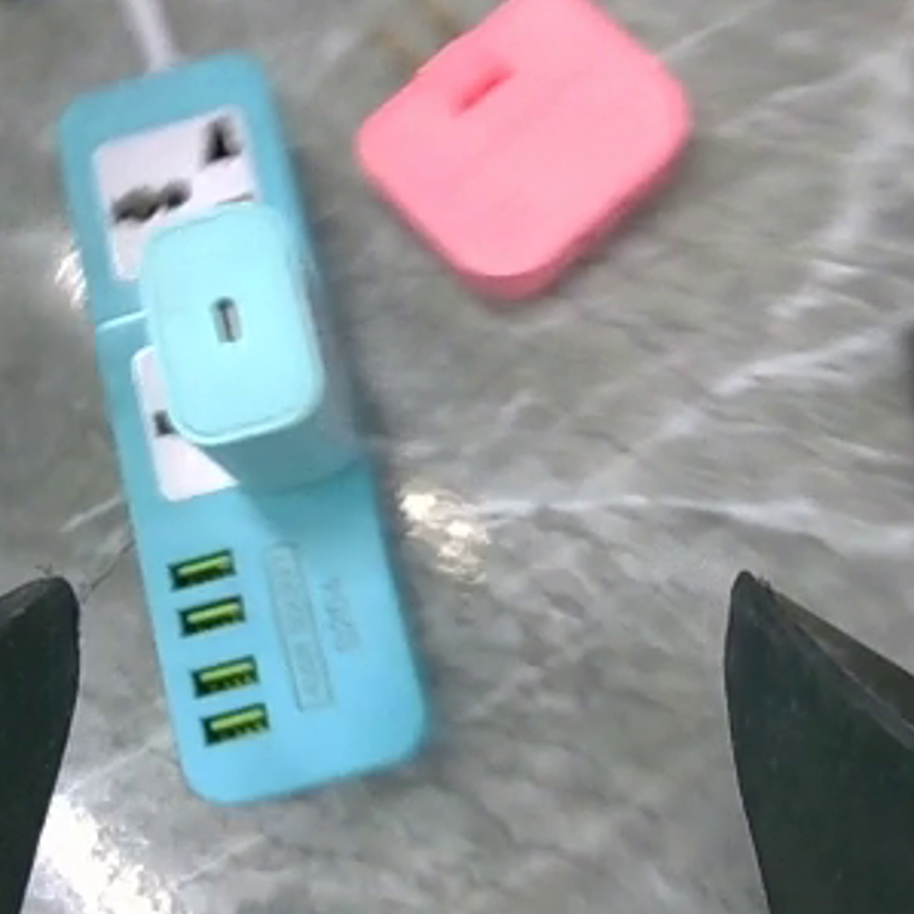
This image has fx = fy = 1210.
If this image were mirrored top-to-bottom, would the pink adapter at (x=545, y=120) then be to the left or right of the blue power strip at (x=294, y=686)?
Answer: right
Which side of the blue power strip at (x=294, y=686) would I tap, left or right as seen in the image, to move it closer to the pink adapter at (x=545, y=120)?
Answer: left
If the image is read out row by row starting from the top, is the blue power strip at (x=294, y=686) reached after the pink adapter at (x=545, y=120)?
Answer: yes
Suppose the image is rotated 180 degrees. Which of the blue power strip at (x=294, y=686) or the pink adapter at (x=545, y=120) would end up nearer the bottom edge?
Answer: the pink adapter
